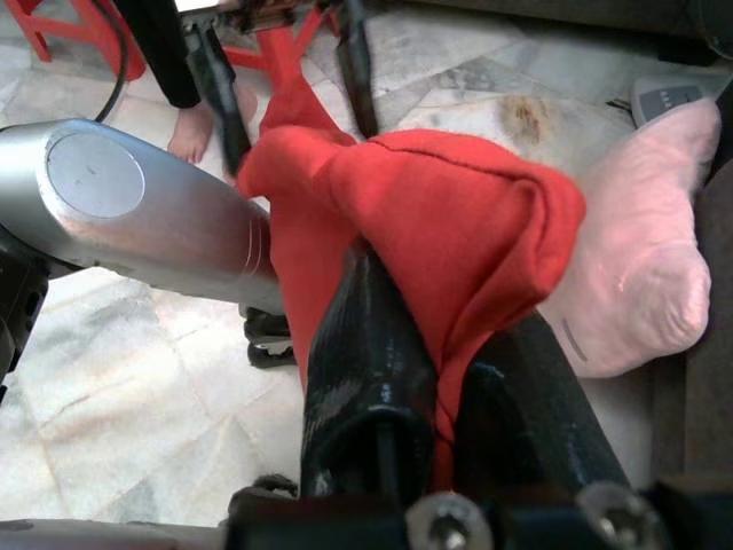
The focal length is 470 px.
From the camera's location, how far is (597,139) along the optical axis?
88.9 cm

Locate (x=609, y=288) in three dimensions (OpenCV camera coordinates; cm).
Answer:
(30.1, 2.5, 56.1)

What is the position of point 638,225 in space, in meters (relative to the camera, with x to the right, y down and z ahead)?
(0.336, -0.052, 0.561)

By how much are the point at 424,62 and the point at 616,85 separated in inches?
15.81

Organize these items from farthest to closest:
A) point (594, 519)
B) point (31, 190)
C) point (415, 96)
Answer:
1. point (415, 96)
2. point (31, 190)
3. point (594, 519)

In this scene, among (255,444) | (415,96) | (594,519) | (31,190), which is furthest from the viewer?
(415,96)

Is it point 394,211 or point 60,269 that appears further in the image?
point 60,269

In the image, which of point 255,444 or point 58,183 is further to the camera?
point 255,444

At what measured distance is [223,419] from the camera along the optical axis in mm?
770

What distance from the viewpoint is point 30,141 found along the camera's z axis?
0.792 ft

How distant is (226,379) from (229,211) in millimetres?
555

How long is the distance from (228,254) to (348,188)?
26.6 cm

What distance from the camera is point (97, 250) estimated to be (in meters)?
0.257

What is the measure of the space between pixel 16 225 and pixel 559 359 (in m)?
0.281

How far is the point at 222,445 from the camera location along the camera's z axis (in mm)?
751

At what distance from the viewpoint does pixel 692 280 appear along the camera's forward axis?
0.472 m

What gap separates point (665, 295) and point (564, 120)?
542mm

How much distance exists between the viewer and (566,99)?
3.093 ft

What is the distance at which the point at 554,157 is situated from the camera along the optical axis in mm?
890

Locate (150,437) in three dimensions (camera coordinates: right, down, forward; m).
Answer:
(-0.355, 0.281, 0.761)

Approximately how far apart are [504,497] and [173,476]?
0.803 m

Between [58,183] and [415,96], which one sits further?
[415,96]

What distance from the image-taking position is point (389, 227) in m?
0.065
